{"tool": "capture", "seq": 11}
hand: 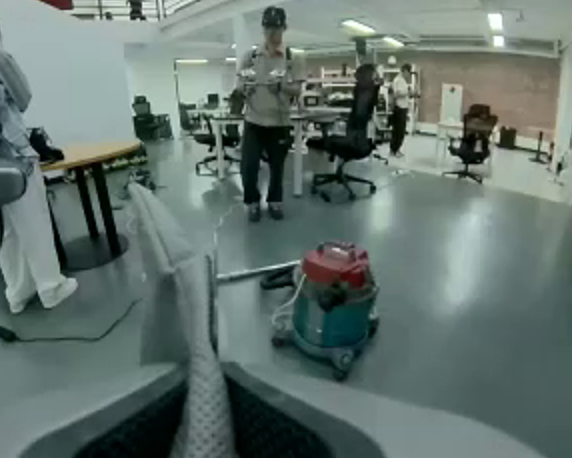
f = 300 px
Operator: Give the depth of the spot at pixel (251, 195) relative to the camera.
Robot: Around 2.42 metres
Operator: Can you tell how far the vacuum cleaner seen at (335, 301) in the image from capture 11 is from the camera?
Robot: Around 1.02 metres
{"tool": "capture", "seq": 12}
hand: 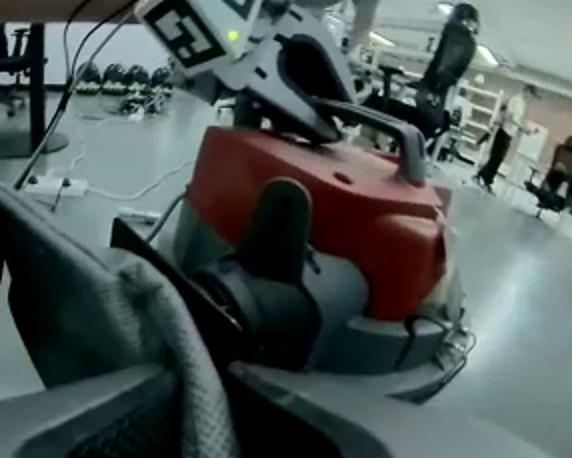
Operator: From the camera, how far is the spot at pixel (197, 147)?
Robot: Around 1.80 metres
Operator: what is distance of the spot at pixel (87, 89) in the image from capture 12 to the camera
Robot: Around 3.04 metres
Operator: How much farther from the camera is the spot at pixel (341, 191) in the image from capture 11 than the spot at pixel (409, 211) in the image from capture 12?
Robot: 3.04 metres
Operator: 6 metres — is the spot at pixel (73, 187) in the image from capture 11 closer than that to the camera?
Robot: Yep
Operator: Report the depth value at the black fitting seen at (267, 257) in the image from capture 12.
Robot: Around 0.15 metres
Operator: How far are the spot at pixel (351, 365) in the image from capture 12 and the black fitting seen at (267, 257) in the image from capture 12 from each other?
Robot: Around 0.10 metres
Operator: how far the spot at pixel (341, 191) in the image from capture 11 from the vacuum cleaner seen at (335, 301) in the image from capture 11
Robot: Around 2.33 metres
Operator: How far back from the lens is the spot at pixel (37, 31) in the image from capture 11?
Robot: Around 2.55 metres
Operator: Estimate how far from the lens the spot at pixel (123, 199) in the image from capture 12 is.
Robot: Around 0.97 metres
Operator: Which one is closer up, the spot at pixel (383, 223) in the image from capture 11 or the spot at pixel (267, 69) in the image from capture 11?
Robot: The spot at pixel (267, 69) in the image from capture 11
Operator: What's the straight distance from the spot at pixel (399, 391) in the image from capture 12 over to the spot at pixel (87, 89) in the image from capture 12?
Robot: Around 4.26 metres
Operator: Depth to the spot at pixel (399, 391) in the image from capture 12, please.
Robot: Around 0.19 metres
